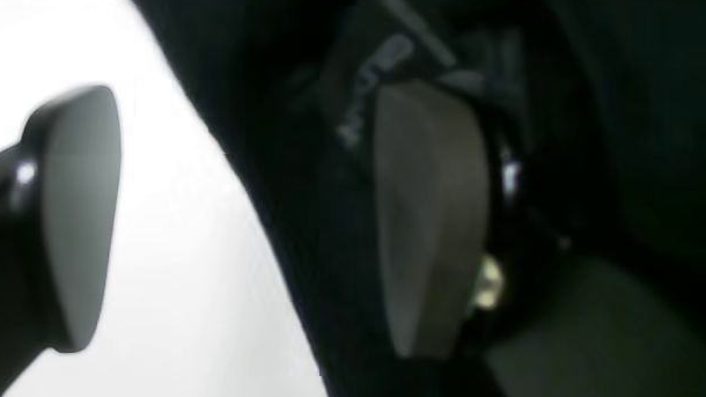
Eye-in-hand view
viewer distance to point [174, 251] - 18.9 centimetres.
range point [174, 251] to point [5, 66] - 9.1 centimetres.
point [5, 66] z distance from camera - 20.0 centimetres.
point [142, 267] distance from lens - 19.7 centimetres.
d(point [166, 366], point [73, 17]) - 11.6 centimetres.
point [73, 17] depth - 17.9 centimetres.
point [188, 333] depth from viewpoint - 19.7 centimetres.
